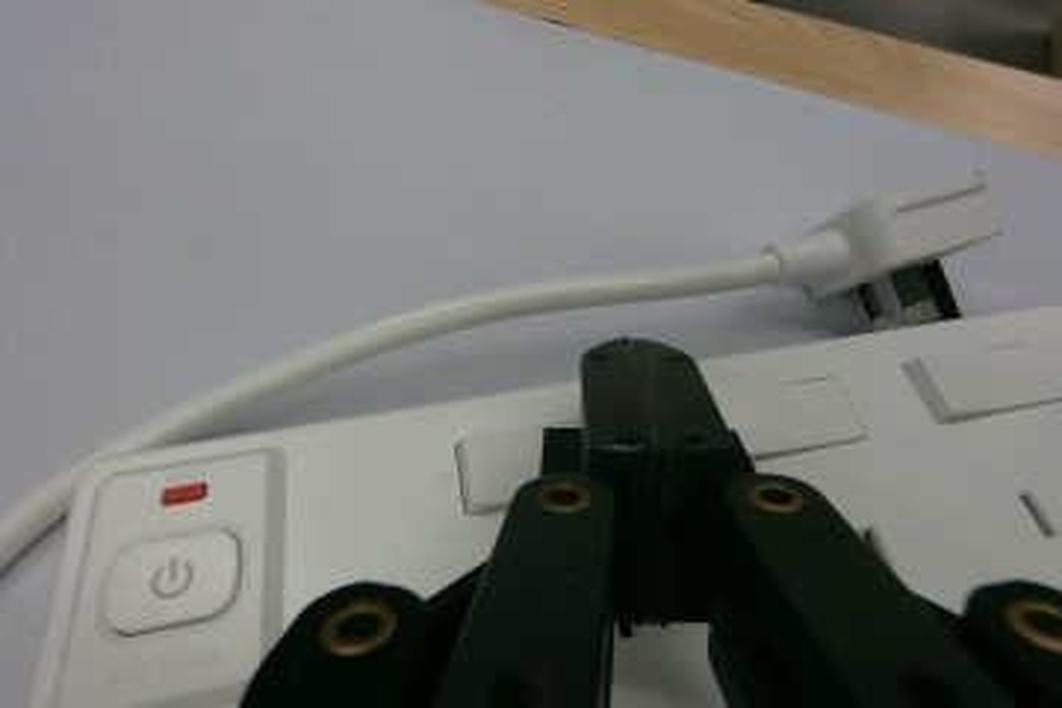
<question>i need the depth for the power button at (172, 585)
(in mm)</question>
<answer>I'd say 93 mm.</answer>
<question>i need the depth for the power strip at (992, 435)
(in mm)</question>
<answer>I'd say 119 mm.</answer>
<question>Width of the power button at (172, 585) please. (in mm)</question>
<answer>Probably around 13 mm.</answer>
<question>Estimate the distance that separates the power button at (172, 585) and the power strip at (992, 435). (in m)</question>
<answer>Around 0.140 m, point to point.</answer>
